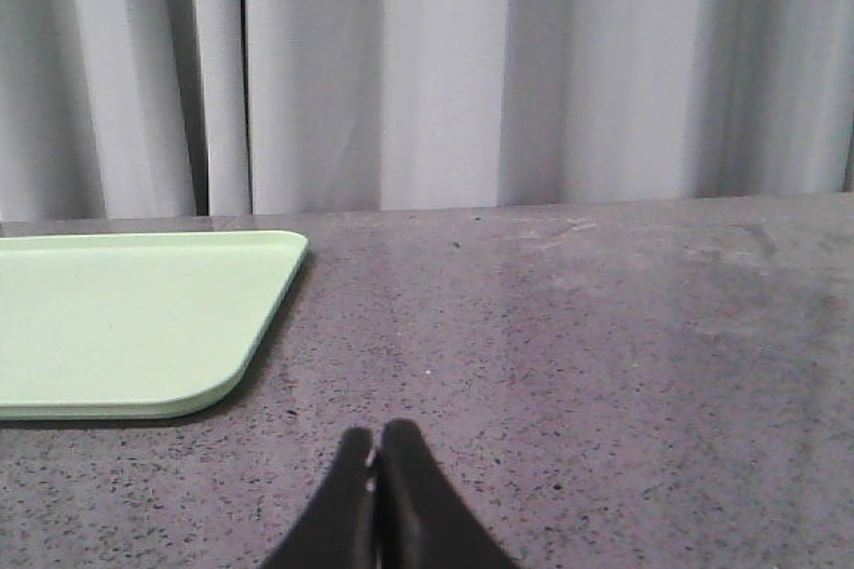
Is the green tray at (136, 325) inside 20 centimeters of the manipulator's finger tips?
no
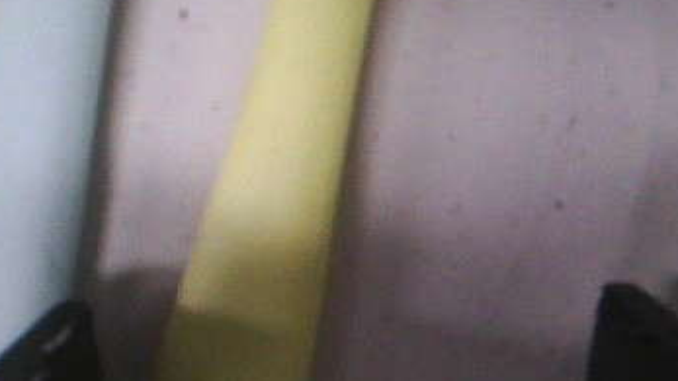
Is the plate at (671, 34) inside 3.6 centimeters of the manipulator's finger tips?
no
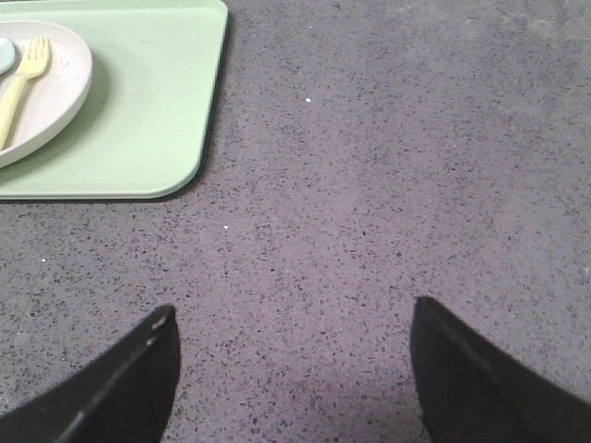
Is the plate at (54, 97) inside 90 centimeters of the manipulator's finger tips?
yes
